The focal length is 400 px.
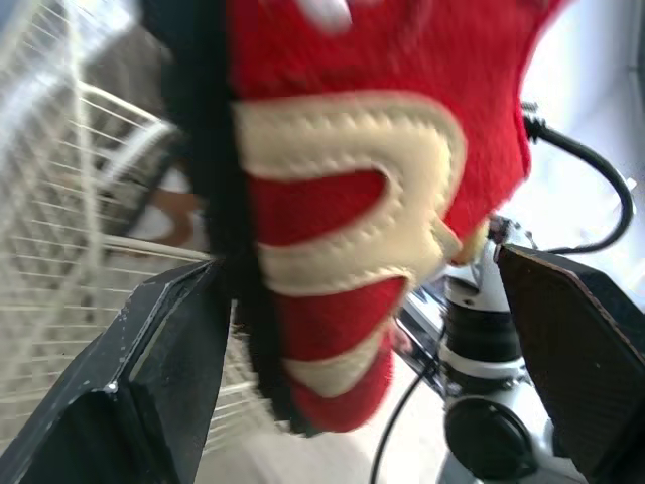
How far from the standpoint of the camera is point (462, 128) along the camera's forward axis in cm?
7.7

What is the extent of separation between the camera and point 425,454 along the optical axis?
0.45m

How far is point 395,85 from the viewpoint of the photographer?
0.07 metres

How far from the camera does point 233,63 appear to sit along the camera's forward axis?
0.212ft

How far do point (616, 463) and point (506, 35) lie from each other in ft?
0.24

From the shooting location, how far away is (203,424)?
0.08 metres

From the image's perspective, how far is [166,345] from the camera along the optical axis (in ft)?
0.21

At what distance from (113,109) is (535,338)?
0.724ft

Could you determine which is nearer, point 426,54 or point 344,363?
point 426,54

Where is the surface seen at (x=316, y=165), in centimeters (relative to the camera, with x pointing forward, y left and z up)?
(7.0, 0.1, 1.3)

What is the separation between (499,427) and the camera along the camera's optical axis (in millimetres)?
270

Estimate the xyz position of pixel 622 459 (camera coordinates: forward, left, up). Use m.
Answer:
(0.062, -0.046, -0.034)

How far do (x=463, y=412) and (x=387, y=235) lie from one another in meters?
0.25

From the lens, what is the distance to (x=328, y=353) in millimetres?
96

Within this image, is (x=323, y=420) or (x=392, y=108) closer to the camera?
(x=392, y=108)

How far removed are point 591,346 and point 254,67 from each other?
71mm

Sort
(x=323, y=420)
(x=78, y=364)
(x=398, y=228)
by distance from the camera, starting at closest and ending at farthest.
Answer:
(x=78, y=364), (x=398, y=228), (x=323, y=420)

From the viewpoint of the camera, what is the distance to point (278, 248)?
81 mm

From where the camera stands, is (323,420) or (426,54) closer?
(426,54)

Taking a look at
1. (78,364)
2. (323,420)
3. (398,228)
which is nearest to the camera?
(78,364)

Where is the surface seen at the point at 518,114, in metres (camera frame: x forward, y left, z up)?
(0.081, -0.040, 0.026)

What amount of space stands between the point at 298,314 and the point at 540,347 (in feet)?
0.17
